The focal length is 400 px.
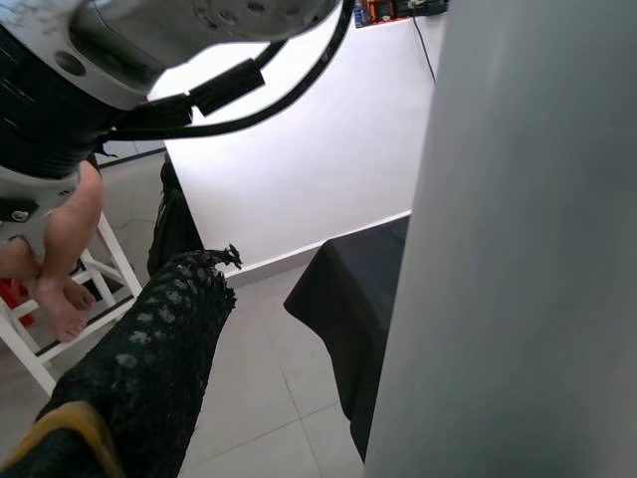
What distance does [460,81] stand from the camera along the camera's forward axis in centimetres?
9.5

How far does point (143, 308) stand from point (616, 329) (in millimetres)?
95

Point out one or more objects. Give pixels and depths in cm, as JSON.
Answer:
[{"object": "leg", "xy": [74, 227], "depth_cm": 99.5}, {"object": "white stool", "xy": [117, 255], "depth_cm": 120.1}]

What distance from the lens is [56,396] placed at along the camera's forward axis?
6.4 centimetres

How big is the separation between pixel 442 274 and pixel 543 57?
51 millimetres

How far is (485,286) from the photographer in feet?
0.30

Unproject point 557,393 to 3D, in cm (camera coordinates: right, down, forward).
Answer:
(5.5, 3.7, 9.1)

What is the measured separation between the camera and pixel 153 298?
78mm

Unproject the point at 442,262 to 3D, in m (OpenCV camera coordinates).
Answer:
(0.031, 0.008, 0.100)

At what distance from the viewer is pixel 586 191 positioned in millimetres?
79

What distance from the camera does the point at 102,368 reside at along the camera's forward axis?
0.199ft

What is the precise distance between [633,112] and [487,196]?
0.095 ft

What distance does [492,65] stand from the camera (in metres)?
0.09

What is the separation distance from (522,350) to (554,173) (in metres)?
0.04

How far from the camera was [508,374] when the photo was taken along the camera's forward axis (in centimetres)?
9.3

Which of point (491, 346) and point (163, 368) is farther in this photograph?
point (491, 346)
